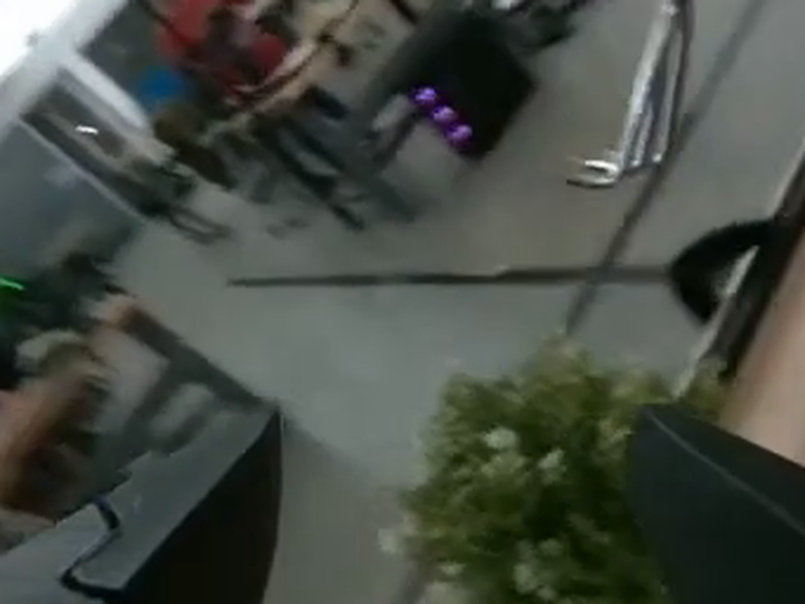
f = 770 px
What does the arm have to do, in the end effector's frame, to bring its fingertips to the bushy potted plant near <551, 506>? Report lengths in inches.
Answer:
Right: 2.2 in, then down: 5.4 in, then forward: 7.6 in.
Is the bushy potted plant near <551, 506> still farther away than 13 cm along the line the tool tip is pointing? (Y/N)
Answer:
Y.
